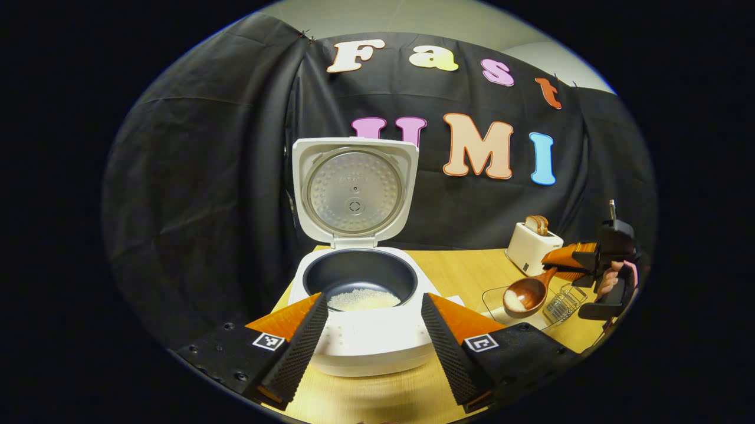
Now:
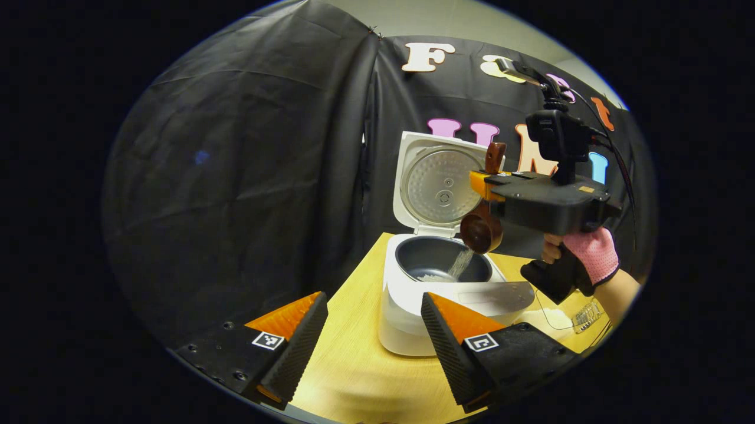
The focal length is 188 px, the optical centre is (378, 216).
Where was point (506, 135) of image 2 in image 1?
[434, 127]
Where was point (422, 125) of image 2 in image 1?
[345, 127]
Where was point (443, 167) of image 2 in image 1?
[346, 172]
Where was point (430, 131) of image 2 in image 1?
[353, 132]
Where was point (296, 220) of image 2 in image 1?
[224, 246]
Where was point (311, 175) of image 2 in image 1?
[230, 197]
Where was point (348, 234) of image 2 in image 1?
[283, 252]
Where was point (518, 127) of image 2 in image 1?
[446, 117]
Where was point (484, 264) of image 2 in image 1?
[410, 273]
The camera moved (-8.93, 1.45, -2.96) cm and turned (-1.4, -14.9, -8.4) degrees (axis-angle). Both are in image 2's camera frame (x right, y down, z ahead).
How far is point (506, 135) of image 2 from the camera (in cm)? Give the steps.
In image 1: (434, 127)
Lens distortion: too large to triangulate
Depth ≈ 55.2 cm
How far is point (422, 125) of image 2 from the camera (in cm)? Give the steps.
In image 1: (345, 127)
Lens distortion: too large to triangulate
Depth ≈ 69.9 cm
